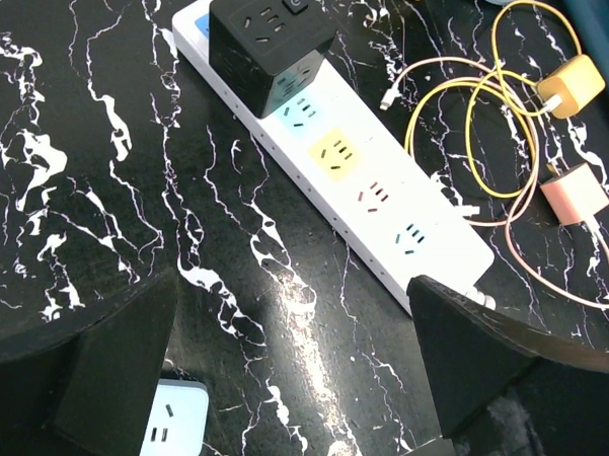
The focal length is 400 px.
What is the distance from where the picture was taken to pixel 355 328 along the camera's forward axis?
0.307 m

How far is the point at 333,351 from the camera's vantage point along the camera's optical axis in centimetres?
30.0

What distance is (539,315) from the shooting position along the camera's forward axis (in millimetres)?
348

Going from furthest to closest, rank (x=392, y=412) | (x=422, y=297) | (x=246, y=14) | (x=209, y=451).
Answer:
(x=392, y=412)
(x=209, y=451)
(x=246, y=14)
(x=422, y=297)

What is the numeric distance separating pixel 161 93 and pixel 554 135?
0.366 m

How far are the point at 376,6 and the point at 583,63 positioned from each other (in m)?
0.201

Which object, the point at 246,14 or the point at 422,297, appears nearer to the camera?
the point at 422,297

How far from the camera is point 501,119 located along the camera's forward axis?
0.375m

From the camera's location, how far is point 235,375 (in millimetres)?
280

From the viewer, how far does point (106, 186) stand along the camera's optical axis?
0.926 feet

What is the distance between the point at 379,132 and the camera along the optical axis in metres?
0.308

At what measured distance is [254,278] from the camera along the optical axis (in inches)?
11.63

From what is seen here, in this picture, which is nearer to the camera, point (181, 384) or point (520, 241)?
point (181, 384)

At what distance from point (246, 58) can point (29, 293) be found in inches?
8.24

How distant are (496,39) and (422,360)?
318mm

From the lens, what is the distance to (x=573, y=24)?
417 mm

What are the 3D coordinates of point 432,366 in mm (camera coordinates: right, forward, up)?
(41, 126, -44)

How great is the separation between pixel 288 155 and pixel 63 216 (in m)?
0.164

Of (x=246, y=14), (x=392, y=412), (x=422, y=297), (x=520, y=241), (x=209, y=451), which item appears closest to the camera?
(x=422, y=297)

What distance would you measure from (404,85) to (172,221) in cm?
23.4

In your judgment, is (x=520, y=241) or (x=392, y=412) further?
(x=520, y=241)

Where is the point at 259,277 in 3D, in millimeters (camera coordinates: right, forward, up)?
(-33, 296, -37)

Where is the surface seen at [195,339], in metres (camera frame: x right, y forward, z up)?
(-0.078, 0.278, -0.079)
